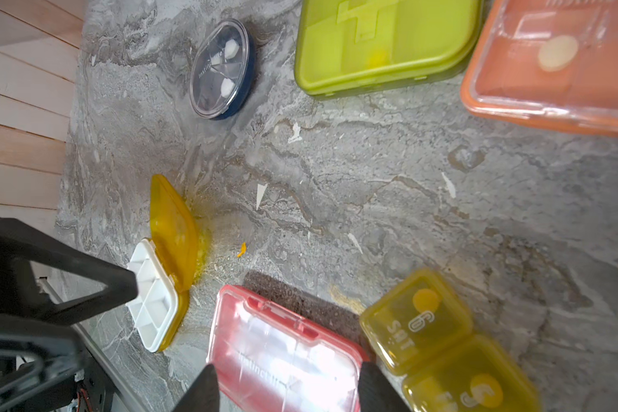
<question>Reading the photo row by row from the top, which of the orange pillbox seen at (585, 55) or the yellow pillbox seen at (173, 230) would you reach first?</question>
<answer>The orange pillbox.</answer>
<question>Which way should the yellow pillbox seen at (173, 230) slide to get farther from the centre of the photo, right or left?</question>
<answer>Left.</answer>
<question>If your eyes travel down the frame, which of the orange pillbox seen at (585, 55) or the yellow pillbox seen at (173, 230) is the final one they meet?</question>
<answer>The yellow pillbox.</answer>
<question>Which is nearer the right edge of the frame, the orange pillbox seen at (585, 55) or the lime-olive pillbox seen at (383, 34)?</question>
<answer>The orange pillbox.</answer>
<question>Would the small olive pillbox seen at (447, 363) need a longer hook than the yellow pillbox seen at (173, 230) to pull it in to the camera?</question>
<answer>No.</answer>
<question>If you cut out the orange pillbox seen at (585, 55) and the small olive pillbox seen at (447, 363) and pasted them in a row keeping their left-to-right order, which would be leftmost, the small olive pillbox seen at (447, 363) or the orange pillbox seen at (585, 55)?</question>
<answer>The small olive pillbox.</answer>
